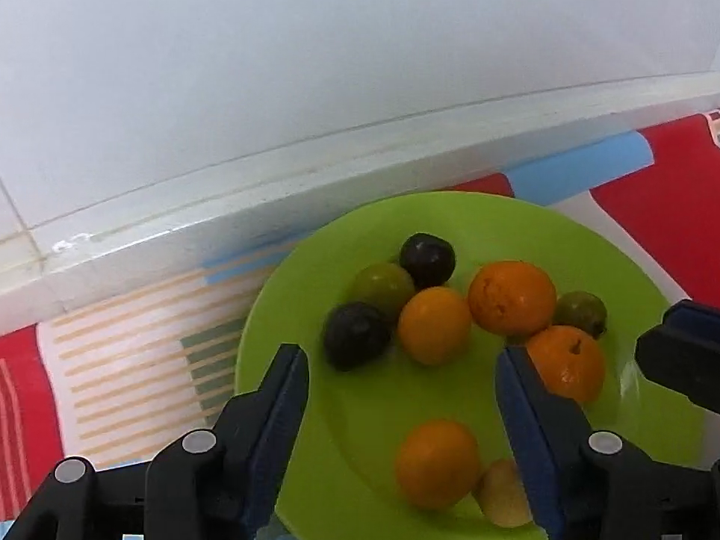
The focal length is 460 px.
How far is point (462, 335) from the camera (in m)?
0.198
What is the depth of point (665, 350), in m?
0.118
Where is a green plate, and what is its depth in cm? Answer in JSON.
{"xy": [653, 441], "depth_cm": 17.3}
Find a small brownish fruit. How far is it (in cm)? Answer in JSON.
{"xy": [502, 493], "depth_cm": 14.6}
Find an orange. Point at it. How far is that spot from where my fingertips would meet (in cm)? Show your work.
Where the fingertips would meet: at (400, 358), depth ≈ 13.1 cm
Orange: at (433, 325), depth ≈ 19.3 cm
Forward = object depth - fingertip depth = 19.3 - 13.1 = 6.2 cm
Right of the fingertips ≈ 1.4 cm
Down from the fingertips ≈ 0.2 cm
Total distance = √(forward² + right² + down²) = √(6.2² + 1.4² + 0.2²) = 6.4 cm
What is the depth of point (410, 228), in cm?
25.0
